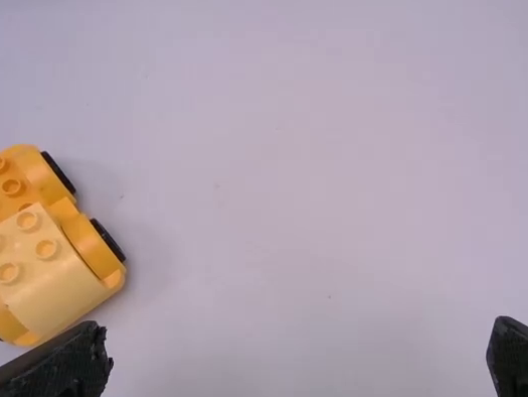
To bring the pale yellow block located at x=33, y=267 to the horizontal middle of the image, push it to the right.
The plain yellow plastic block located at x=13, y=179 is the target; the vertical direction the pale yellow block located at x=33, y=267 needs to travel in the image is up.
To come in line with the gripper, the plain yellow plastic block located at x=13, y=179 has to travel across the image to the right.
